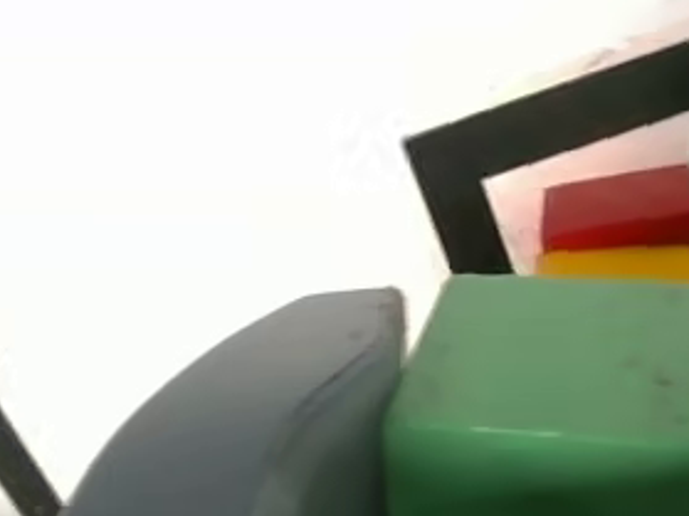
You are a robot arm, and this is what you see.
| the spot at (87, 80) z distance from camera | 29.2 cm |
| d(the spot at (82, 117), the spot at (35, 332)) | 7.8 cm |
| more remote of the spot at (35, 332) and the spot at (235, 3) | the spot at (35, 332) |
| camera depth of the spot at (82, 117) | 29.7 cm |
